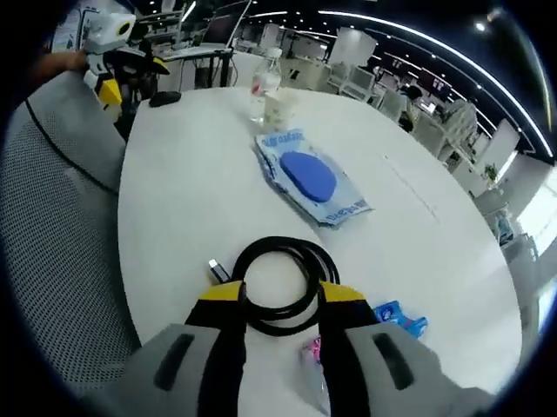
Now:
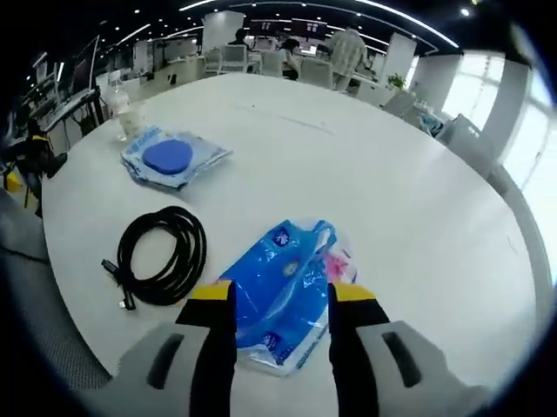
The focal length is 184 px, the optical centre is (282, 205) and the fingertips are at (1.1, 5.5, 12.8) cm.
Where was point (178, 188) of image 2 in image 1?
[321, 224]
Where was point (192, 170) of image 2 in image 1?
[338, 211]
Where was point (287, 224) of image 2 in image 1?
[395, 305]
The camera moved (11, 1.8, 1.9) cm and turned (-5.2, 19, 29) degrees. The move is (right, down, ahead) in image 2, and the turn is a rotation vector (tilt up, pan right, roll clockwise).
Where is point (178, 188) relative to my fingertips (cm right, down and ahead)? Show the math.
Same point in image 1: (321, 224)
Lens distortion: too large to triangulate
Depth ~ 21.1 cm
Right of the camera ~ -13.3 cm
Down from the camera ~ -2.1 cm
From the fingertips = (right, down, depth) - fingertips = (-13.3, -2.1, 21.1) - (1.1, 5.5, 12.8) = (-14.4, -7.6, 8.3) cm
Between the fingers? no
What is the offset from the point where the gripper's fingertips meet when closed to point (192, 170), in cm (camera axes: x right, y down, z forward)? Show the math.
Same point in image 1: (338, 211)
Lens distortion: too large to triangulate
Depth ~ 22.6 cm
Right of the camera ~ -12.1 cm
Down from the camera ~ -4.7 cm
From the fingertips = (right, down, depth) - fingertips = (-12.1, -4.7, 22.6) - (1.1, 5.5, 12.8) = (-13.2, -10.2, 9.8) cm
Between the fingers? no
